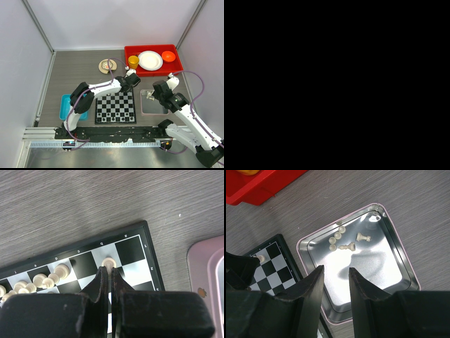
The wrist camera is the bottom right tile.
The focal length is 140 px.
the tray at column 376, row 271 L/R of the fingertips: right
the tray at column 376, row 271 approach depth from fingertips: 77 millimeters
